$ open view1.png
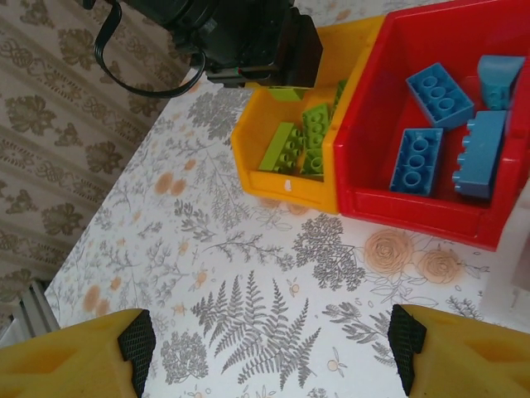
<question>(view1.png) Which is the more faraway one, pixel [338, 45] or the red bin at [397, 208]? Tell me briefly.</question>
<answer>Pixel [338, 45], by depth.</answer>
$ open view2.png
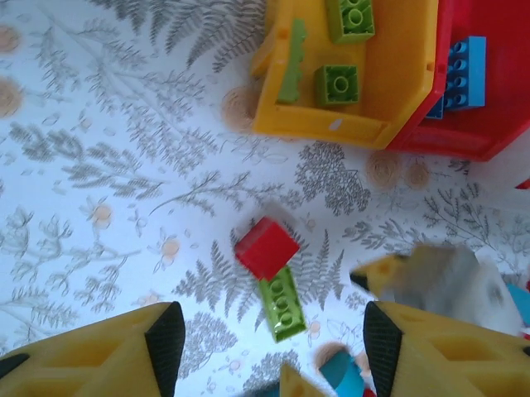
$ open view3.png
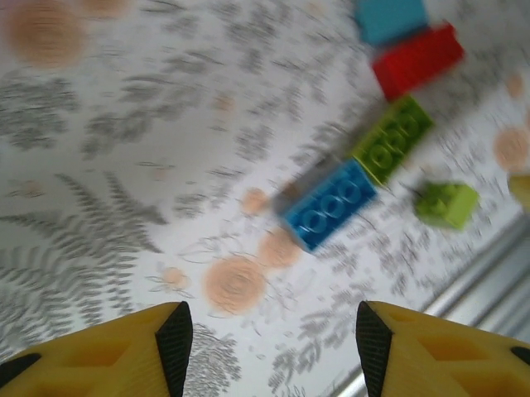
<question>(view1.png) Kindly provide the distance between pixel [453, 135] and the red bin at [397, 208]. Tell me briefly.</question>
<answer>About 9.7 centimetres apart.</answer>
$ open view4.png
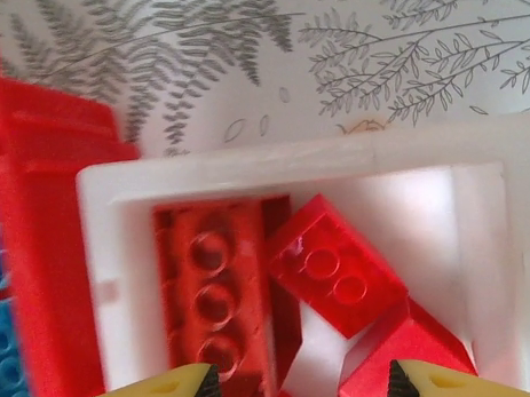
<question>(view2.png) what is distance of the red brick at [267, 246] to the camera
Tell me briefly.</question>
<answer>Looks like 25.4 centimetres.</answer>
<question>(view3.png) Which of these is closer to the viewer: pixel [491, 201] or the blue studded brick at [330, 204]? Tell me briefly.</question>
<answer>The blue studded brick at [330, 204].</answer>
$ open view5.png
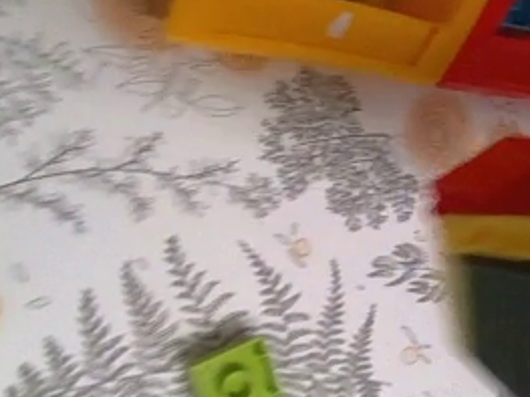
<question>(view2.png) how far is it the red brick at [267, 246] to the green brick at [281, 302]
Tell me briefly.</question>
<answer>It's about 6.4 centimetres.</answer>
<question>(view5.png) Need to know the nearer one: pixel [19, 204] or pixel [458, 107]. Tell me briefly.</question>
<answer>Pixel [19, 204], by the look of it.</answer>
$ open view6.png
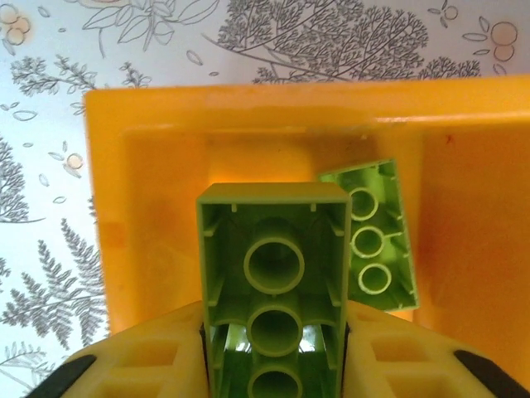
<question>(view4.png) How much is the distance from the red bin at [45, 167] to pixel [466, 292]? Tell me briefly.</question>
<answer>~15.8 centimetres</answer>
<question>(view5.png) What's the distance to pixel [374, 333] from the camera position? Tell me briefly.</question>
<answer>Approximately 34.4 centimetres.</answer>
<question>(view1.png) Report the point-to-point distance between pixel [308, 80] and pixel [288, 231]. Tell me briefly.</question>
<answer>My estimate is 15.1 centimetres.</answer>
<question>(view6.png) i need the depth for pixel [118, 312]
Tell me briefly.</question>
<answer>Pixel [118, 312] sits about 8.6 centimetres away.</answer>
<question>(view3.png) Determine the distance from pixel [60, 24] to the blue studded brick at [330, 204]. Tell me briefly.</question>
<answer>Roughly 20.1 centimetres in a straight line.</answer>
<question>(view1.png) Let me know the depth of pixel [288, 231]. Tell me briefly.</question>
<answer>34.0 centimetres or so.</answer>
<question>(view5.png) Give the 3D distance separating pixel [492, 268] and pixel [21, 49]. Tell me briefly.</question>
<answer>Roughly 19.1 centimetres in a straight line.</answer>
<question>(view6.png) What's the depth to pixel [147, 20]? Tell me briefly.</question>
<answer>Maybe 14.5 centimetres.</answer>
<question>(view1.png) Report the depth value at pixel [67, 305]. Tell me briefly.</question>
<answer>The depth is 50.9 centimetres.</answer>
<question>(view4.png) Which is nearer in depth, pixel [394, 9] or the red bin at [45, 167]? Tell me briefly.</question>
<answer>Looks like the red bin at [45, 167].</answer>
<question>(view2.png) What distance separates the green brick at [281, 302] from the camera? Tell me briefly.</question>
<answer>It's roughly 28.6 centimetres from the lens.</answer>
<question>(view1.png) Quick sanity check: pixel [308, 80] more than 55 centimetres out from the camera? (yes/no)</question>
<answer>No.</answer>
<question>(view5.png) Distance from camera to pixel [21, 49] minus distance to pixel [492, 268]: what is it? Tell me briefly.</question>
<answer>10.9 centimetres.</answer>
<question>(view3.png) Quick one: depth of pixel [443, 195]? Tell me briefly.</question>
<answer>That's 23.4 centimetres.</answer>
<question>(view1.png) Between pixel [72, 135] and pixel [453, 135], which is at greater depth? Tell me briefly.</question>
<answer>It's pixel [72, 135].</answer>
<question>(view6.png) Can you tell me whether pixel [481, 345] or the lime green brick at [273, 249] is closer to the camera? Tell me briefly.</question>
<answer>The lime green brick at [273, 249] is the nearer one.</answer>
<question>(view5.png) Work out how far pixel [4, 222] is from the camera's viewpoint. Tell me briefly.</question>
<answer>Estimated at 28.7 centimetres.</answer>
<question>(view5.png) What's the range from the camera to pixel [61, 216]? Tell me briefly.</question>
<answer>29.5 centimetres or so.</answer>
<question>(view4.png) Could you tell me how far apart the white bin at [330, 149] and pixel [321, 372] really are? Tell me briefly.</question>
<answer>Roughly 11.6 centimetres.</answer>
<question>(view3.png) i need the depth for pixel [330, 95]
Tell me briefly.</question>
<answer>23.6 centimetres, roughly.</answer>
